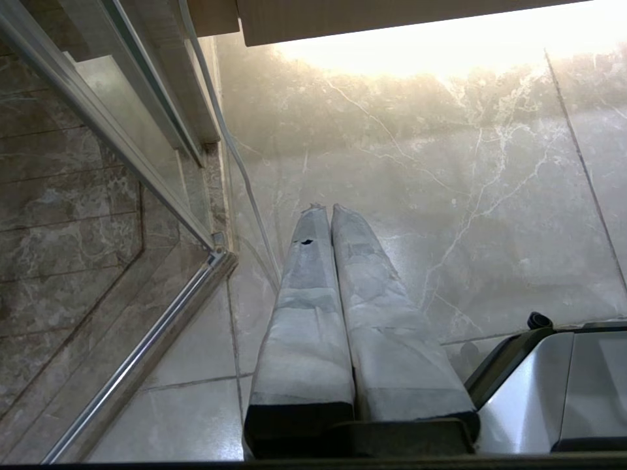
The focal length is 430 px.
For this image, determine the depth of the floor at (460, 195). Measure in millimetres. 569
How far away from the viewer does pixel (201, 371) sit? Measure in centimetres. 49.7
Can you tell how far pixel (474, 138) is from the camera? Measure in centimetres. 59.0
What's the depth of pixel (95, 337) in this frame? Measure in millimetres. 484
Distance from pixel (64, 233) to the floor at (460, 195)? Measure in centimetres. 51.1
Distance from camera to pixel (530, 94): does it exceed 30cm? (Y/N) Y
